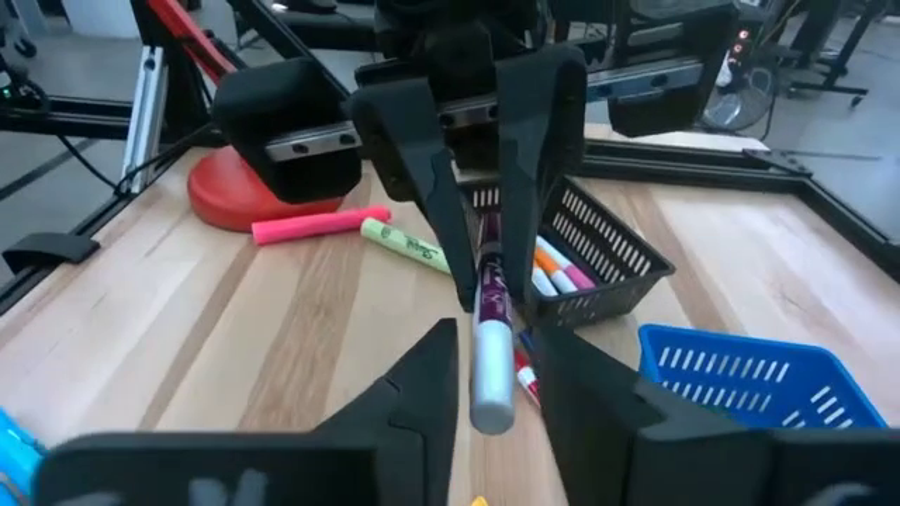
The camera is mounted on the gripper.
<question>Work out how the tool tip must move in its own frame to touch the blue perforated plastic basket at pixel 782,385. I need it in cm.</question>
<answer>right: 18.8 centimetres, down: 11.3 centimetres, forward: 13.3 centimetres</answer>
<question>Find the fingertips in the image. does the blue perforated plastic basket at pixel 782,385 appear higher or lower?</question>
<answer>lower</answer>
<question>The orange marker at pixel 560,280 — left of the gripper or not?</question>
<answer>no</answer>
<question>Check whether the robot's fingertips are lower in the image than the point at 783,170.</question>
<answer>yes</answer>
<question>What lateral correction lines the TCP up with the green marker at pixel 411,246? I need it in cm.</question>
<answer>left: 4.6 centimetres</answer>
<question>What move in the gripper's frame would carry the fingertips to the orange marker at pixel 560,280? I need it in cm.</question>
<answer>right: 7.4 centimetres, down: 8.9 centimetres, forward: 23.7 centimetres</answer>
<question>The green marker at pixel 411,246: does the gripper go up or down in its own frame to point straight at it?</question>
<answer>down</answer>
